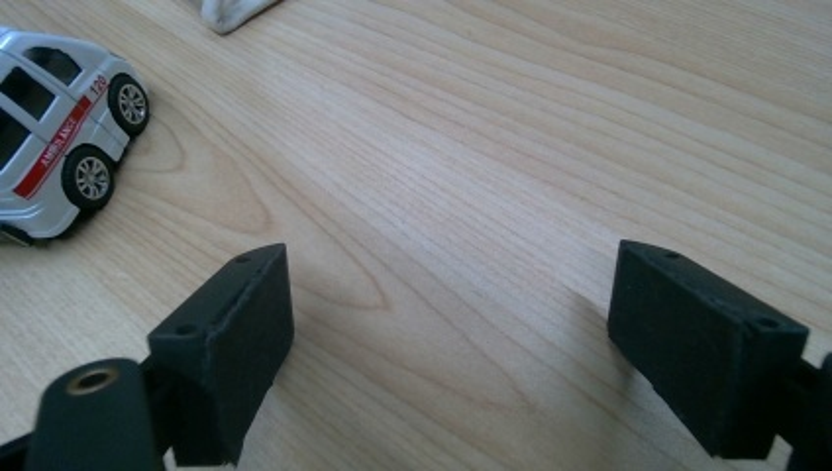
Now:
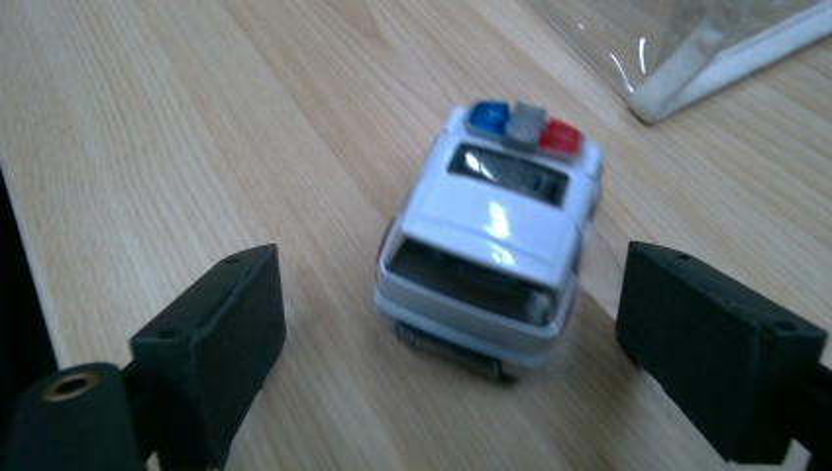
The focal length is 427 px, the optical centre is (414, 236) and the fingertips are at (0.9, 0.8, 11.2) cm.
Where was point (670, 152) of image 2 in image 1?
[239, 50]
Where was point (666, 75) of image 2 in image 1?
out of view
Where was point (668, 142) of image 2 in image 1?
[238, 43]
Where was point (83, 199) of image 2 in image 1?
out of view
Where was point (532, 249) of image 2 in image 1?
out of view
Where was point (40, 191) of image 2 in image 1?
out of view
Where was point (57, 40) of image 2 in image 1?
out of view
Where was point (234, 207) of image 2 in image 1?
out of view
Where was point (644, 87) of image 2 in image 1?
[203, 3]
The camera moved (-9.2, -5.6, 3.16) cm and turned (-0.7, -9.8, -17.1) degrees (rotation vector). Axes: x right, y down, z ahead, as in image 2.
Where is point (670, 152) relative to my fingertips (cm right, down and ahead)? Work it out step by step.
Match in image 1: (239, 50)
Lens distortion: small
Without the rotation = (239, 50) rotated by (0.7, 9.8, 17.1) degrees = (377, 21)
Disparity in x = 377 - 670 = -293 px
Pixels from centre = 377 - 414 = -37 px
Depth = (focal length * move right - pixels from centre * move ahead) / disparity = (427 * (-9.2) - (-37) * 3.16) / (-293) = (-3928.4 - (-116.92)) / (-293) = -3811.48 / (-293) = 13.0 cm
Right of the camera = (x - centre x) * depth / focal length = (670 - 414) * 13.0 / 427 = 7.8 cm
Down from the camera = (y - centre y) * depth / focal length = (152 - 236) * 13.0 / 427 = -2.6 cm
From the fingertips = (right, down, depth) - fingertips = (7.8, -2.6, 13.0) - (0.9, 0.8, 11.2) = (6.9, -3.4, 1.8) cm
Between the fingers? no
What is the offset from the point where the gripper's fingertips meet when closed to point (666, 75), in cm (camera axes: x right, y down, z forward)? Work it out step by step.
Match in image 1: out of view, so can't triangulate
Estimated depth: about 12.5 cm
Right of the camera: about 7.5 cm
Down from the camera: about -4.8 cm
From the fingertips = (right, down, depth) - fingertips = (7.5, -4.8, 12.5) - (0.9, 0.8, 11.2) = (6.6, -5.6, 1.3) cm
Between the fingers? no
